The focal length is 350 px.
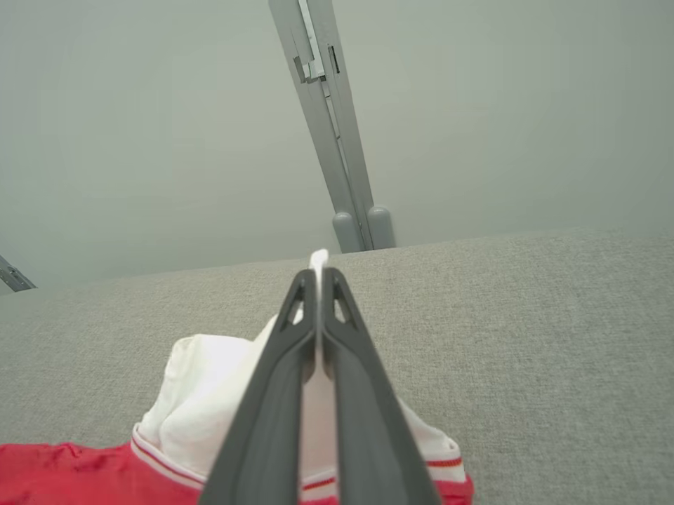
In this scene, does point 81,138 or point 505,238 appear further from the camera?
point 81,138

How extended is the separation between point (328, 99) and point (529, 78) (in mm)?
255

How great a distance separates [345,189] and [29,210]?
71.7cm

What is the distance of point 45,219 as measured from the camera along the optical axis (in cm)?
72.5

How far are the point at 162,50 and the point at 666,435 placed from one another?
630 mm

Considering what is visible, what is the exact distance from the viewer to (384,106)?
491 mm

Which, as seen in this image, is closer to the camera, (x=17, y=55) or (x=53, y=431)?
(x=53, y=431)

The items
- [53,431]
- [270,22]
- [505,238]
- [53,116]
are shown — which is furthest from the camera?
[53,116]

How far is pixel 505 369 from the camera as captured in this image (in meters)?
0.204

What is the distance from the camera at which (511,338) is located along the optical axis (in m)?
0.218

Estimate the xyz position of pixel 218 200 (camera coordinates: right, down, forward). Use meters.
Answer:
(-0.219, -0.098, 0.628)

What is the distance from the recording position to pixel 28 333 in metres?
0.339

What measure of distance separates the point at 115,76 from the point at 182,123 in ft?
0.392

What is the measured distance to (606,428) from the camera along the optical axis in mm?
171

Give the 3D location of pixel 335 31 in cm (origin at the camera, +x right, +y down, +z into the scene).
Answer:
(-0.1, -28.2, 43.8)

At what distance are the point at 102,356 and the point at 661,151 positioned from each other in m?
0.689

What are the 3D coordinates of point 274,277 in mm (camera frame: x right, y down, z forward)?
(-58, 23, 323)

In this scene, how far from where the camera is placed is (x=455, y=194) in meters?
0.562

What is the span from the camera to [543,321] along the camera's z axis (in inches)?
8.80

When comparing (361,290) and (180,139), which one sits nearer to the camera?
(361,290)

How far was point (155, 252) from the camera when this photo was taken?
0.742m

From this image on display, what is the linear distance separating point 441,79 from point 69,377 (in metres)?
0.522

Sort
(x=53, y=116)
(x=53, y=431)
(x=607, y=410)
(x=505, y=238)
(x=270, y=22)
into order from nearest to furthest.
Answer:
(x=607, y=410) → (x=53, y=431) → (x=505, y=238) → (x=270, y=22) → (x=53, y=116)
